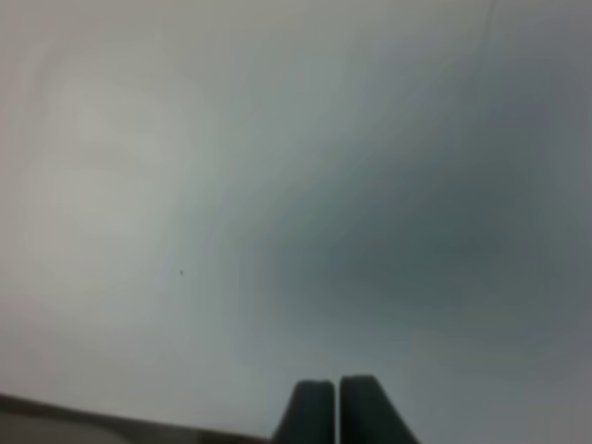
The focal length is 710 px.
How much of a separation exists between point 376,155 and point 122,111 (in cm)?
8.5

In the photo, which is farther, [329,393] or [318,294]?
[318,294]

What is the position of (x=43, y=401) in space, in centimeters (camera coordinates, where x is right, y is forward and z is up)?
(-8.8, 25.0, -6.3)

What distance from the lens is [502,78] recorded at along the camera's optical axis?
23.7cm

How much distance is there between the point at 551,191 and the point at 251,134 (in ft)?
0.341

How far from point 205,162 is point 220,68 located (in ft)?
0.103

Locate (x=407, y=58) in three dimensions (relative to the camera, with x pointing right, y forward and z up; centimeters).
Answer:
(3.7, 23.5, 5.4)

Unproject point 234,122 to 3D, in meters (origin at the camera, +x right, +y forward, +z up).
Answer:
(-0.020, 0.237, 0.033)

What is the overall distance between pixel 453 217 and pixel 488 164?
21 millimetres

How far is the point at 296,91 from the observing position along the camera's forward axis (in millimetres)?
236

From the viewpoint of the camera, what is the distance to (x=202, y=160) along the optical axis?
239mm

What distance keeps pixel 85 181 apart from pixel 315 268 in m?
0.082

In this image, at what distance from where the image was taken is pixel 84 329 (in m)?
0.246

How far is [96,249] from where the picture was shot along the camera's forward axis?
0.242m

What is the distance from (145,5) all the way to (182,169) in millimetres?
54

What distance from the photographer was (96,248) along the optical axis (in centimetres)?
24.2

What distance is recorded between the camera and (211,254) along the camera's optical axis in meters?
0.243

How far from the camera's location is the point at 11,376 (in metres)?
0.248

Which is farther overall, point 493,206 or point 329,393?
point 493,206

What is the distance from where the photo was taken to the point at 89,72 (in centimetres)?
23.4

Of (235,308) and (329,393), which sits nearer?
(329,393)
